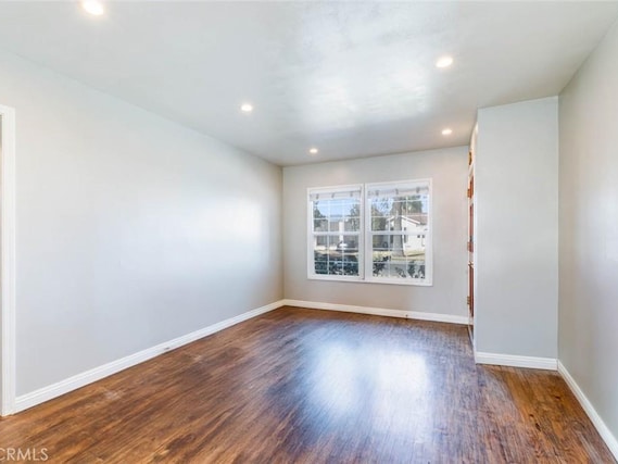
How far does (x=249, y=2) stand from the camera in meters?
1.84

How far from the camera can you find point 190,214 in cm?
401

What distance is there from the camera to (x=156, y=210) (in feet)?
11.7

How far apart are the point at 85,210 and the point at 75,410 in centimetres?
167

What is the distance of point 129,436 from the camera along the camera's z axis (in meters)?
2.09

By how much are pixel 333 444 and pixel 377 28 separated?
2752 mm

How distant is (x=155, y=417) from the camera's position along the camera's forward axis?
2.31 metres

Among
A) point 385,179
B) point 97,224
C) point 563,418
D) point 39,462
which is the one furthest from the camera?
point 385,179

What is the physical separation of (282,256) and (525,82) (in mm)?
4535

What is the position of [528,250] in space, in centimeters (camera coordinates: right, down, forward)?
(222, 19, 321)

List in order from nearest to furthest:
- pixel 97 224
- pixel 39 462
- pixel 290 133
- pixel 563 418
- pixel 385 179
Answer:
pixel 39 462 < pixel 563 418 < pixel 97 224 < pixel 290 133 < pixel 385 179

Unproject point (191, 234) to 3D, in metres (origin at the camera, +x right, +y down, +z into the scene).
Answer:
(-1.53, 0.03, 4.02)

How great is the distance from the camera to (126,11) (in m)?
1.90

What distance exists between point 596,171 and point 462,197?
257 centimetres

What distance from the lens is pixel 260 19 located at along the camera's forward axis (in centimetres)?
198

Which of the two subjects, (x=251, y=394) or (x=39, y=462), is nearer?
(x=39, y=462)

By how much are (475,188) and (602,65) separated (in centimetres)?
147

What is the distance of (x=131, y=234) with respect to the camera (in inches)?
129

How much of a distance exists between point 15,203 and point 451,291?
208 inches

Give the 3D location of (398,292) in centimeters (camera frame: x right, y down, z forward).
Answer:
(150, 103, 529)

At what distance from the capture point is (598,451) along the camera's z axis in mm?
1992

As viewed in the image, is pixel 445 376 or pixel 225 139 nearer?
pixel 445 376

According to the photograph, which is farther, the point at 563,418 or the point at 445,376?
the point at 445,376
